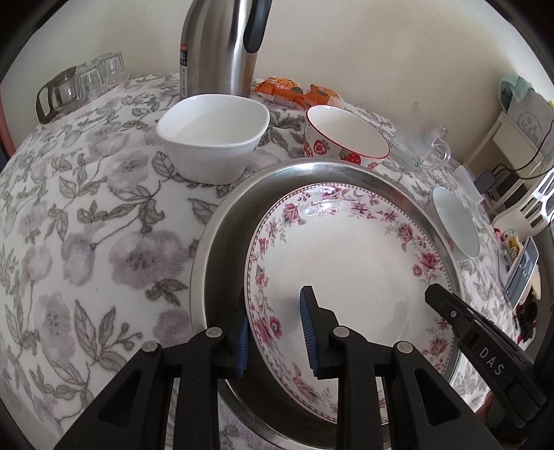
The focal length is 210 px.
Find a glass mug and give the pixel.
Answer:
(420, 144)

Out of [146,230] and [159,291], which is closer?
[159,291]

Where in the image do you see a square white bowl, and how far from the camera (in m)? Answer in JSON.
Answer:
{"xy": [213, 137], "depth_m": 0.248}

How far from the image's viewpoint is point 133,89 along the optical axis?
1.014 feet

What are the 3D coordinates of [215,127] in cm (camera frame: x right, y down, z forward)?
(-7.7, -14.1, 23.7)

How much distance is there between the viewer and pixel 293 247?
0.153m

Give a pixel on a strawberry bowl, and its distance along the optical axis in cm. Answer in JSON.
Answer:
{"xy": [346, 138], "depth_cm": 27.7}

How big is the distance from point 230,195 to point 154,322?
0.377ft

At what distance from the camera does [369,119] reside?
1.308ft

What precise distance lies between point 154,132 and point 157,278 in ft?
0.697

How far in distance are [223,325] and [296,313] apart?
0.204ft

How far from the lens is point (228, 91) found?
0.880 feet

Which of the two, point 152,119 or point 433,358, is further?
point 152,119

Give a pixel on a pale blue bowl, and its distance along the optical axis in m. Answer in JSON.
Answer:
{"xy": [454, 225], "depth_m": 0.240}

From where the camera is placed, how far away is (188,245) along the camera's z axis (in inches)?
6.95

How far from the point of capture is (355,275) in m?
0.163

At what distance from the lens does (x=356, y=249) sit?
17.3 cm

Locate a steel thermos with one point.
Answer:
[221,49]

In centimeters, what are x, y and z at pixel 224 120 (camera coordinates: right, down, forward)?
(-6.4, -14.6, 23.0)

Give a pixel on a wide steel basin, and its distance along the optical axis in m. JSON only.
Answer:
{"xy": [221, 225], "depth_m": 0.124}

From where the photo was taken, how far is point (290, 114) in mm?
302

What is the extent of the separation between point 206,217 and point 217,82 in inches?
8.77

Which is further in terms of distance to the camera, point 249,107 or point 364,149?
point 364,149
